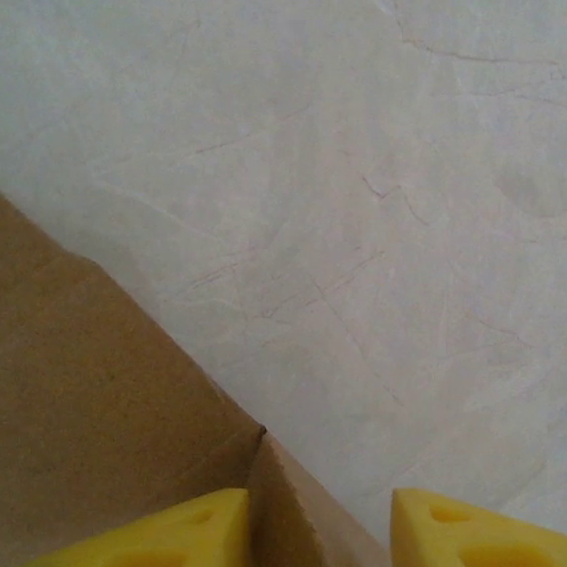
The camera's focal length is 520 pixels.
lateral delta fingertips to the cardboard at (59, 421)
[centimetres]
5.3 cm to the left
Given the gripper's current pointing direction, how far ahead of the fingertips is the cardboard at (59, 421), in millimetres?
about 18 mm
